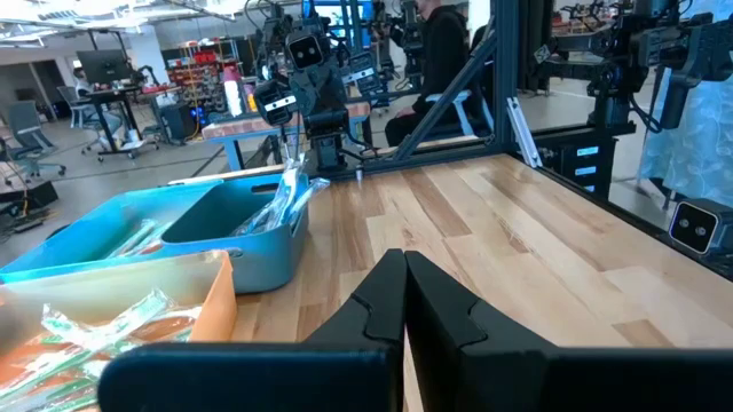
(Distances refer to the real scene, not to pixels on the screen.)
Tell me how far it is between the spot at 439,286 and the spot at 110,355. Around 357 mm.
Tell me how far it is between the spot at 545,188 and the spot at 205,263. Around 499 mm.
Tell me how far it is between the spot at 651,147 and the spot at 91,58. Around 5622 mm.
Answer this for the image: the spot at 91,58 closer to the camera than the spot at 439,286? Nope.
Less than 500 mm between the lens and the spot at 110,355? Yep.
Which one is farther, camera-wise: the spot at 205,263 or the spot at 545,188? The spot at 545,188.
